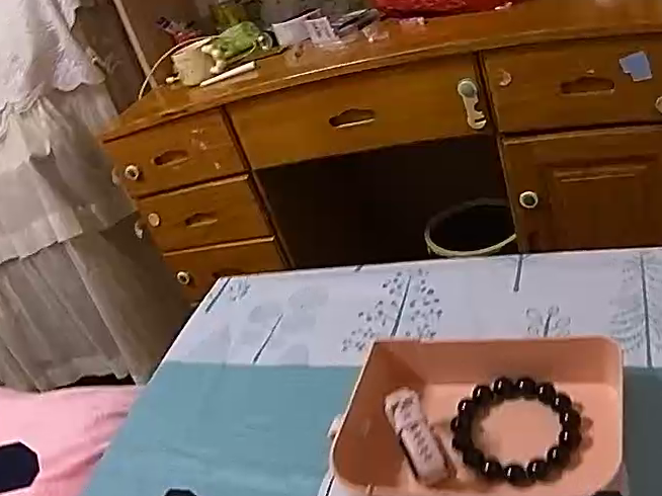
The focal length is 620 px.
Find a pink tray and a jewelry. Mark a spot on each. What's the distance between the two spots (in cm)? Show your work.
Pink tray: at (584, 364), depth ≈ 41.1 cm
Jewelry: at (511, 388), depth ≈ 42.9 cm
Difference across the image ≈ 5.1 cm
Depth difference = 42.9 - 41.1 = 1.8 cm
Straight-line distance = √(difference across the image² + depth difference²) = √(5.1² + 1.8²) = 5.4 cm
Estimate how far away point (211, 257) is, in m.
1.378
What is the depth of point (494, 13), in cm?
103.1
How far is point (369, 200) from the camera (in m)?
1.635
